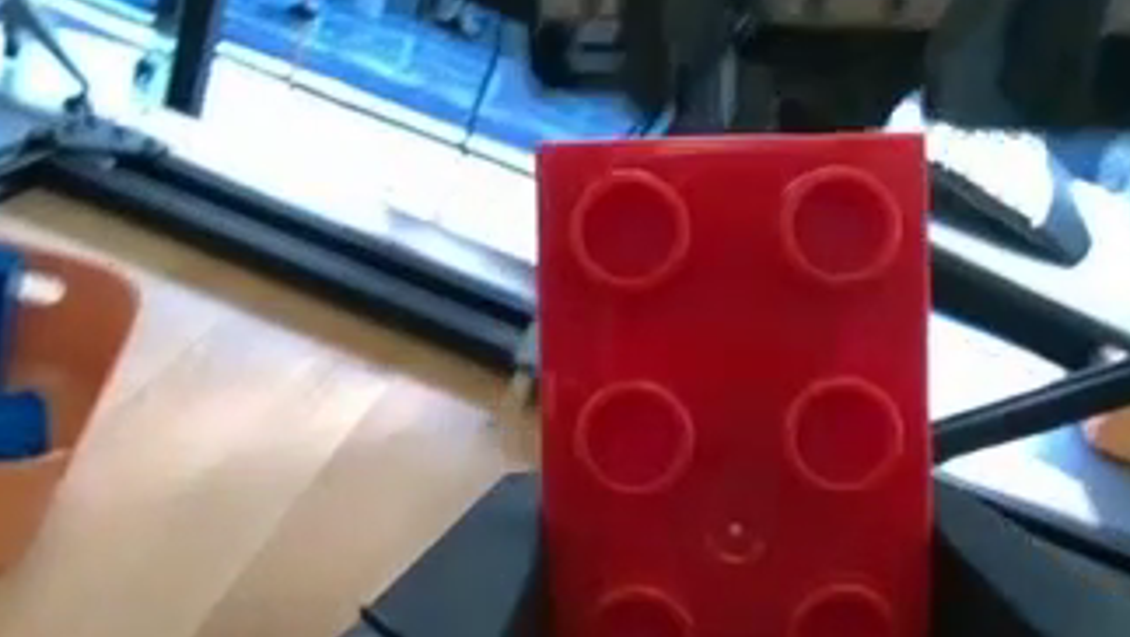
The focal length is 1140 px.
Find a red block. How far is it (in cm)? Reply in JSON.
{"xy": [739, 512], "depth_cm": 9.2}
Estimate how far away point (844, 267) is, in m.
0.093
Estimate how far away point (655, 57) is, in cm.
28.8
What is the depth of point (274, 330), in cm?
62.8
